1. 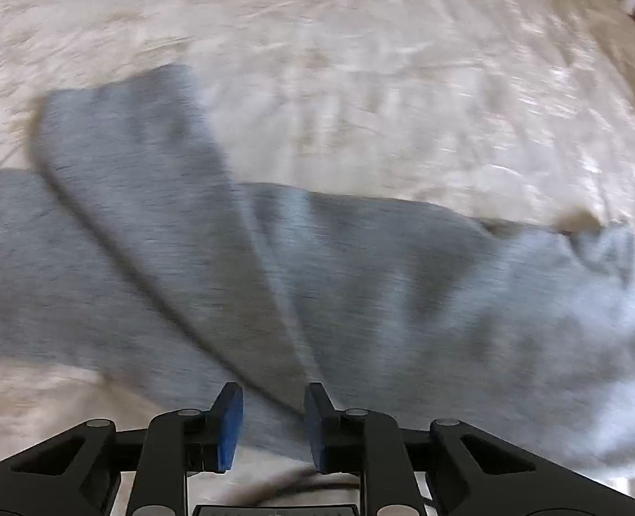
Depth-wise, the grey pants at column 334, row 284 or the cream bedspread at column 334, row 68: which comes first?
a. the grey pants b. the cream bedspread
a. the grey pants

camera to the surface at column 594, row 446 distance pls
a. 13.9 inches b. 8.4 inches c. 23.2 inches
b. 8.4 inches

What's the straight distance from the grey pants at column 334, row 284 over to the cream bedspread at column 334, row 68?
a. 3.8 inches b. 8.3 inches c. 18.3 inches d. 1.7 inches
b. 8.3 inches

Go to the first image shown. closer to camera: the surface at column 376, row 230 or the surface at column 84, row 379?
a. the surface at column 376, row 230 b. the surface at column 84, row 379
b. the surface at column 84, row 379

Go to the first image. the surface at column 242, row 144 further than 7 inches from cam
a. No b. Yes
b. Yes

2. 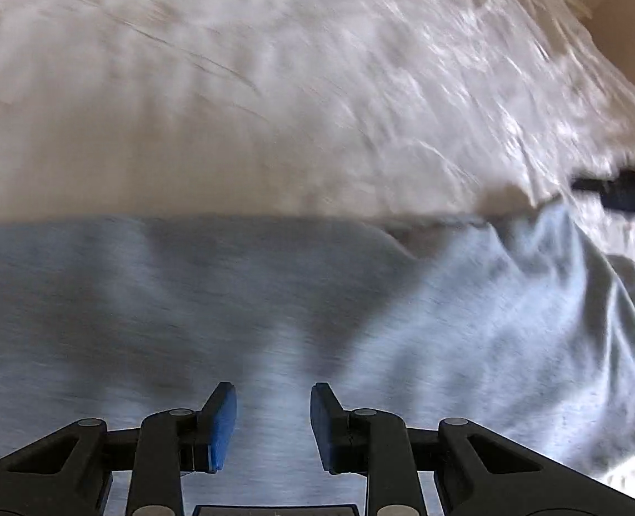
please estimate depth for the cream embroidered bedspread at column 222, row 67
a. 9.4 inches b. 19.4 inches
a. 9.4 inches

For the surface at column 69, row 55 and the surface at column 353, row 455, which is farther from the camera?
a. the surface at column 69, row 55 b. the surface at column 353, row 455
a. the surface at column 69, row 55

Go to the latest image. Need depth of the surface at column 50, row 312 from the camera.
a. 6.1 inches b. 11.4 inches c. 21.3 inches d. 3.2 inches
a. 6.1 inches

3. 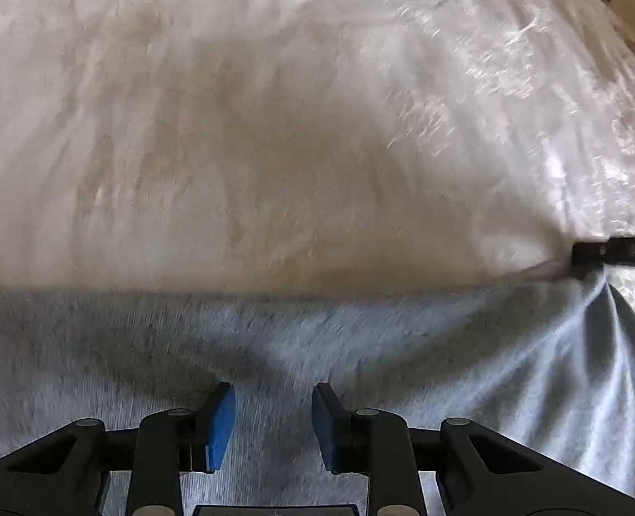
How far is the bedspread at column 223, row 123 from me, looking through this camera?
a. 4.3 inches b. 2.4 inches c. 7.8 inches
c. 7.8 inches

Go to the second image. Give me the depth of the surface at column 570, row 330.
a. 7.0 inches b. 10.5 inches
b. 10.5 inches

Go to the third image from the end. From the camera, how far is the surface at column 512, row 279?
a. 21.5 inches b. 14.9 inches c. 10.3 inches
c. 10.3 inches

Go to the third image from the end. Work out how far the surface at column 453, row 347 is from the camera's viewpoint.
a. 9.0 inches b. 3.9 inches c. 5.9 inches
a. 9.0 inches

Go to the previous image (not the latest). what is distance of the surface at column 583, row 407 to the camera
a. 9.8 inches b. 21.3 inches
a. 9.8 inches

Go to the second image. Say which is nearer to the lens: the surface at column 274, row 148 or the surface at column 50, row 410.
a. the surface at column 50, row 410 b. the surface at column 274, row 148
a. the surface at column 50, row 410

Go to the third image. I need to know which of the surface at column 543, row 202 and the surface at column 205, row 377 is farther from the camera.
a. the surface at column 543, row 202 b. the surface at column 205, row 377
a. the surface at column 543, row 202

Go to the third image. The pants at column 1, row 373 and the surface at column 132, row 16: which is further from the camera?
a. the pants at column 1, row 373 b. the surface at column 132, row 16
b. the surface at column 132, row 16

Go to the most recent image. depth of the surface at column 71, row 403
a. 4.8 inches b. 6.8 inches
a. 4.8 inches

